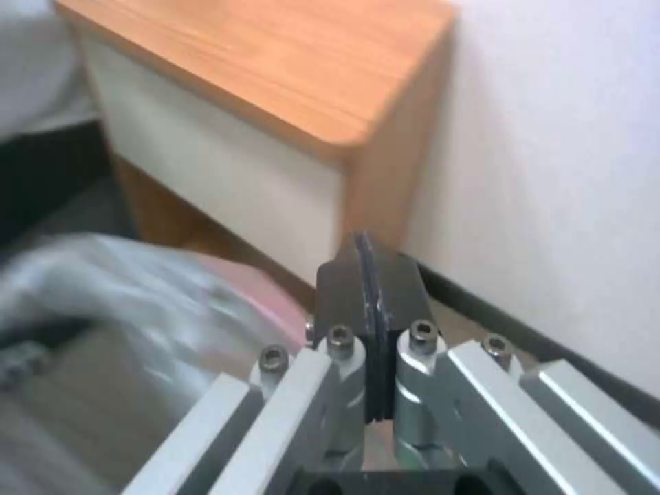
proximity winner the spot at pixel (67, 100) vs the spot at pixel (240, 51) = spot at pixel (240, 51)
measured distance the spot at pixel (28, 80) to the spot at pixel (522, 317) (metres) = 0.842
the spot at pixel (522, 317) or the spot at pixel (401, 166) farther away = spot at pixel (522, 317)
nearer the camera, the spot at pixel (544, 207) or the spot at pixel (28, 80) = spot at pixel (28, 80)
the spot at pixel (579, 164) distance from lens (metres) = 0.482
Euclidean the spot at pixel (240, 51)–the spot at pixel (67, 100) (metres) = 0.318
